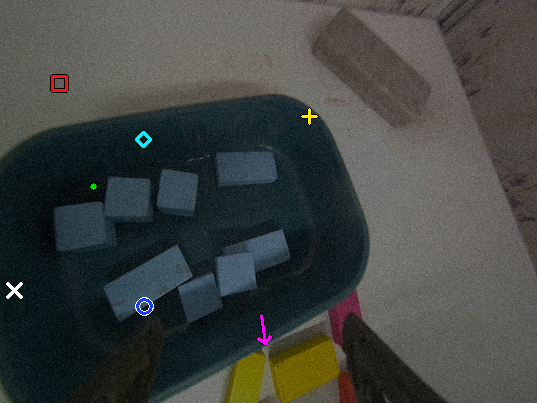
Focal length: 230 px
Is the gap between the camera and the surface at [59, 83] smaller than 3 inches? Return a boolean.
false
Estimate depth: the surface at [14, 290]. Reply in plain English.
The distance between the camera and the surface at [14, 290] comes out to 4.7 inches.
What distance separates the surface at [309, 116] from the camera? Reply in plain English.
Looking through the camera, the surface at [309, 116] is about 8.3 inches away.
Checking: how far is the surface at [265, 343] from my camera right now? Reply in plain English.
The estimated depth of the surface at [265, 343] from the camera is 5.7 inches.
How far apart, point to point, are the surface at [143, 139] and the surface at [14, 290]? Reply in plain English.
As the crow flies, the surface at [143, 139] to the surface at [14, 290] is 4.7 inches.
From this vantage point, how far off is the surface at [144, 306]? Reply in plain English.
The distance between the camera and the surface at [144, 306] comes out to 7.2 inches.
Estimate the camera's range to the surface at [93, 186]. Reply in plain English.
The surface at [93, 186] lies at roughly 7.3 inches from the camera.
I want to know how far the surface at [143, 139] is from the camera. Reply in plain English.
Along the camera's viewing axis, the surface at [143, 139] is 7.1 inches out.
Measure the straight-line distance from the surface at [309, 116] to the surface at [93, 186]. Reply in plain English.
Straight-line distance, the surface at [309, 116] to the surface at [93, 186]: 7.9 inches.
